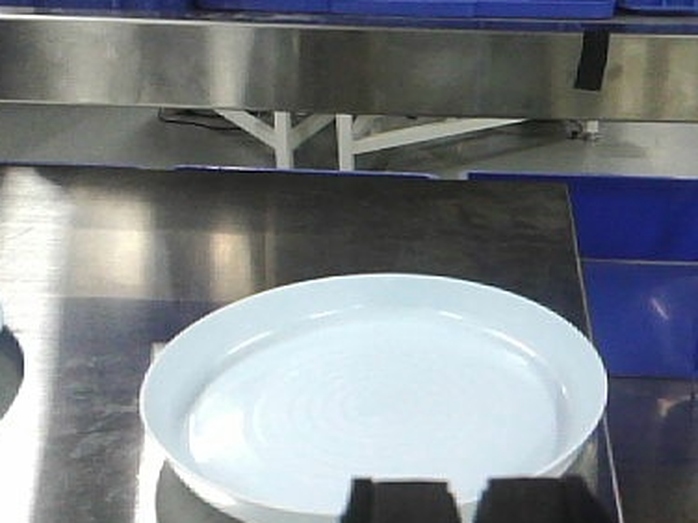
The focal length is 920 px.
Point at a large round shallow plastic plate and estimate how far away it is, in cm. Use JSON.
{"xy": [320, 384], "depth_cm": 39.6}
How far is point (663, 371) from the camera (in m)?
1.168
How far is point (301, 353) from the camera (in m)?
0.419
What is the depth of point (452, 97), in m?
0.622
